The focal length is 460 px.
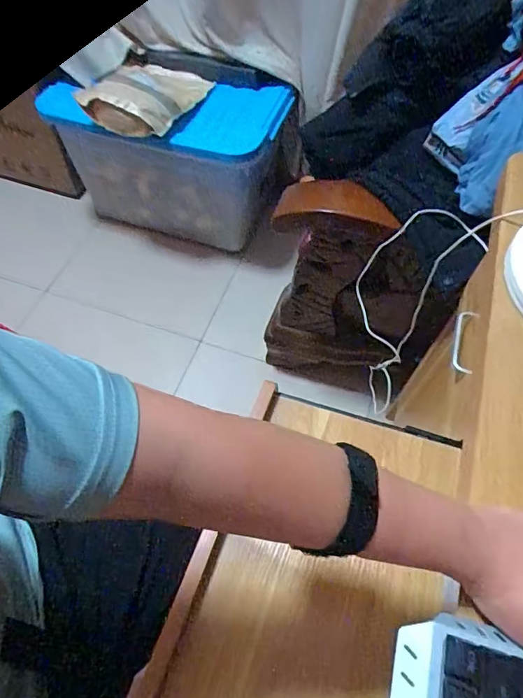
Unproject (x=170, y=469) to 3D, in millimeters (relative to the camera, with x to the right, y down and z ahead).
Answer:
(-48, 64, 242)

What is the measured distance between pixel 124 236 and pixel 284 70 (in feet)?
2.091

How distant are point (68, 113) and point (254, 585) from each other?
100.2 centimetres

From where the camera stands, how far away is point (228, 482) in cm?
24.7

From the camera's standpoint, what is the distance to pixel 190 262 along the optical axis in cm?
135.6

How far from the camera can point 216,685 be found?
41.8cm

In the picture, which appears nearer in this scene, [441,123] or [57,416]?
[57,416]

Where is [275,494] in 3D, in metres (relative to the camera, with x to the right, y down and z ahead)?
(0.008, 0.080, 0.254)

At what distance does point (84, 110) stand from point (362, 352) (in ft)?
2.617

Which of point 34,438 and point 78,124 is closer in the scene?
point 34,438

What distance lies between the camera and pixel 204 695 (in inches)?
16.30

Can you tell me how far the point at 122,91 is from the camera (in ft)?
3.108

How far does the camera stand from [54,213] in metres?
1.413

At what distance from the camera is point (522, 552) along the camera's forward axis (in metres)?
0.303

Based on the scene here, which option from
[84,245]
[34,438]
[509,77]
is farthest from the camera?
[84,245]

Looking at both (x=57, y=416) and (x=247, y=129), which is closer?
(x=57, y=416)

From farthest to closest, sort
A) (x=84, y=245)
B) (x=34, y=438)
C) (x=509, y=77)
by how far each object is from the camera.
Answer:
(x=84, y=245)
(x=509, y=77)
(x=34, y=438)

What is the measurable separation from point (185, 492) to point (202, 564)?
255 millimetres

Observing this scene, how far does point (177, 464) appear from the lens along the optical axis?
243 mm

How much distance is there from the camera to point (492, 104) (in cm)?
70.5

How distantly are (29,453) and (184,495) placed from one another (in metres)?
0.080

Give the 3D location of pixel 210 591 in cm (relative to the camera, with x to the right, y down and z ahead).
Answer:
(-5.0, 23.7, 45.0)

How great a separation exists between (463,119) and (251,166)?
47.3cm
